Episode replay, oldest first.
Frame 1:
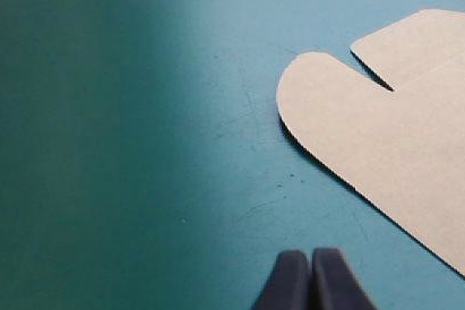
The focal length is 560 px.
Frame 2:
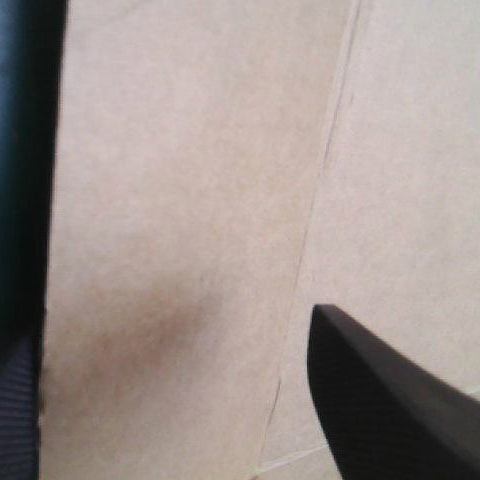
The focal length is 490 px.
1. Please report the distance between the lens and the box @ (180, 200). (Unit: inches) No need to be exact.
5
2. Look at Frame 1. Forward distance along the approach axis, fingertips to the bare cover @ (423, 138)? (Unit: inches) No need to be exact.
12
